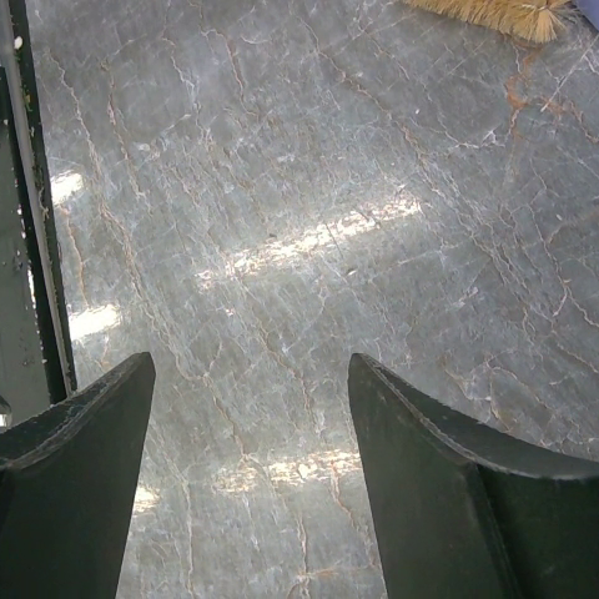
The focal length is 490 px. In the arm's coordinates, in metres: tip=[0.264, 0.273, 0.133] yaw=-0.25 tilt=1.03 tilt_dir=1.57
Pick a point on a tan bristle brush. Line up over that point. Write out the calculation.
Tan bristle brush: at (528, 19)
Going straight down, the gripper lands at: (338, 362)
Offset right in the image ≈ 0.096 m
Offset up in the image ≈ 0.150 m
Image right, in the arm's axes = (cos(yaw), sin(yaw)) = (cos(-0.25), sin(-0.25)) = (0.969, -0.247)
Image up, in the arm's axes = (-sin(yaw), cos(yaw)) = (0.247, 0.969)
Move = offset right × image right + offset up × image up = 0.096 × (0.969, -0.247) + 0.150 × (0.247, 0.969) = (0.130, 0.122) m
New position = tip + move = (0.264, 0.273) + (0.130, 0.122) = (0.394, 0.395) m
Distance to move = √(0.130² + 0.122²) = 0.178 m
Lined up already (within 0.02 m)? 0.178 ≥ 0.02, so no
